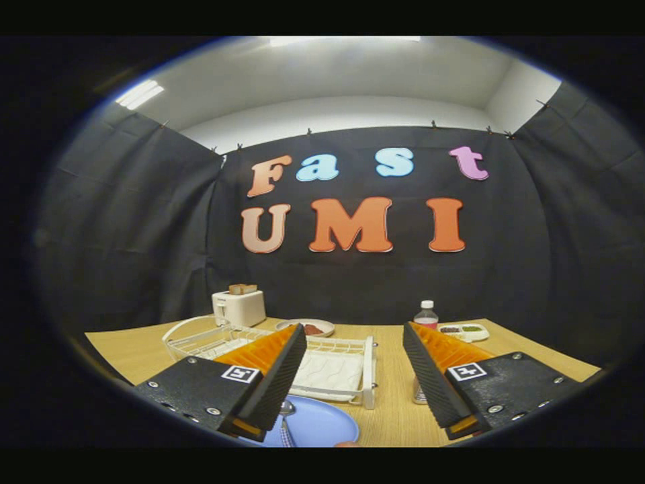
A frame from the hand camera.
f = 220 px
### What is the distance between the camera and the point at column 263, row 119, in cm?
140 cm

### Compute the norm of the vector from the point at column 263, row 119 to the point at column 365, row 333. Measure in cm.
172 cm

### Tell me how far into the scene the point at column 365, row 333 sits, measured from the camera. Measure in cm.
65 cm

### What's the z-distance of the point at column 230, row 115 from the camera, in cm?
153 cm

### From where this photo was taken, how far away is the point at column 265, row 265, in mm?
943 mm

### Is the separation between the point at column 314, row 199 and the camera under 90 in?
yes

